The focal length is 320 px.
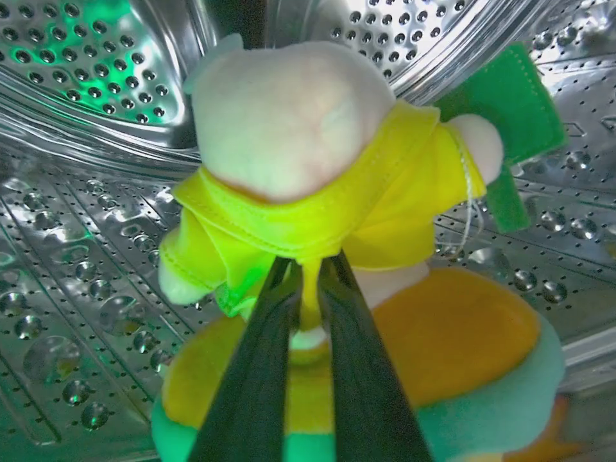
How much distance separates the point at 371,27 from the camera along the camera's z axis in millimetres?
240

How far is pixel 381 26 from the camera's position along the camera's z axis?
239mm

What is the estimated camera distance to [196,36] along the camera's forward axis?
0.23 m

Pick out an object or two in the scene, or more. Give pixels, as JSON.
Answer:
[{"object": "drum", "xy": [38, 193]}]

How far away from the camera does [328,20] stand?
0.773ft
